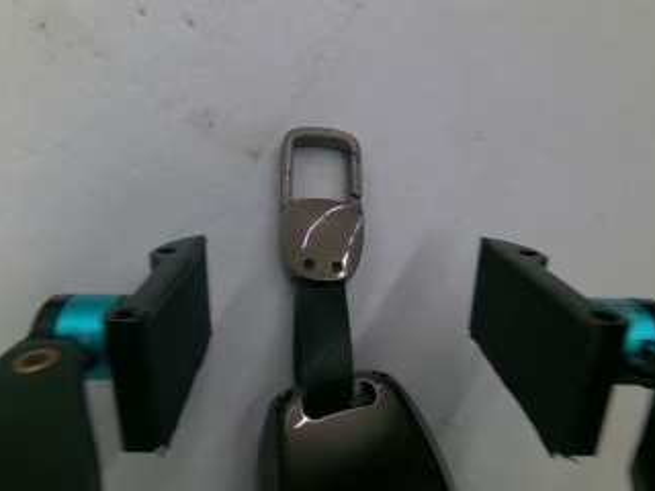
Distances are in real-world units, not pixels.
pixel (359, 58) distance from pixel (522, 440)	11.5 cm
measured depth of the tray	not visible
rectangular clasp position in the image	(322, 236)
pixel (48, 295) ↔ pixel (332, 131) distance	8.4 cm
